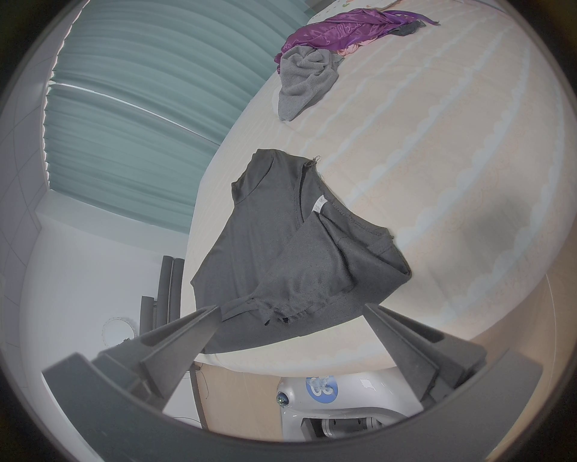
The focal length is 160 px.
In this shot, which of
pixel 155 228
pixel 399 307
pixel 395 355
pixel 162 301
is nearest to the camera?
pixel 395 355

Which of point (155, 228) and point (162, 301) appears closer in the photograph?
point (162, 301)

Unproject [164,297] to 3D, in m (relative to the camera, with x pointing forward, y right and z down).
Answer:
(1.621, -1.624, 0.876)

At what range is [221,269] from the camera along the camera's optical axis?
0.396m

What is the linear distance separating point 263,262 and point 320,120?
0.945 feet

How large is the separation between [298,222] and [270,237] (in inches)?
2.70

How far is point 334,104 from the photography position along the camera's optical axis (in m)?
0.243

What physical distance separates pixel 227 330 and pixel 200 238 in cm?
49.4

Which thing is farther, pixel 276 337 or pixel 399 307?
pixel 276 337

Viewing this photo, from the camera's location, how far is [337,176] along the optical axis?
20.4 centimetres

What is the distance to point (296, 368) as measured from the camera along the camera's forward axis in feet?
0.557

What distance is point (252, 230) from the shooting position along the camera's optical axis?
32.3 cm

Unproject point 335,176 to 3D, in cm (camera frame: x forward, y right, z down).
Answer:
(20.6, 6.7, -7.6)

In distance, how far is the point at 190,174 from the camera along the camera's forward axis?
65.60 inches

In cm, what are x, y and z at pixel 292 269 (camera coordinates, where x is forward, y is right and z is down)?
(20.0, 0.6, 5.0)

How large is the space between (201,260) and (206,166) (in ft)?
4.966

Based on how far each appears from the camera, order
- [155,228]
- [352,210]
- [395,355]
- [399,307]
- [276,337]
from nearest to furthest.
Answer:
[395,355]
[399,307]
[352,210]
[276,337]
[155,228]

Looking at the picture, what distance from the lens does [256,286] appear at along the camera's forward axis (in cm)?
26.1

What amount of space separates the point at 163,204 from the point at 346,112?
2.567 m

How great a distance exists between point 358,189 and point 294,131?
233mm

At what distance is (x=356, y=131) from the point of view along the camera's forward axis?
0.644ft

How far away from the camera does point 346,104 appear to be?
0.222m
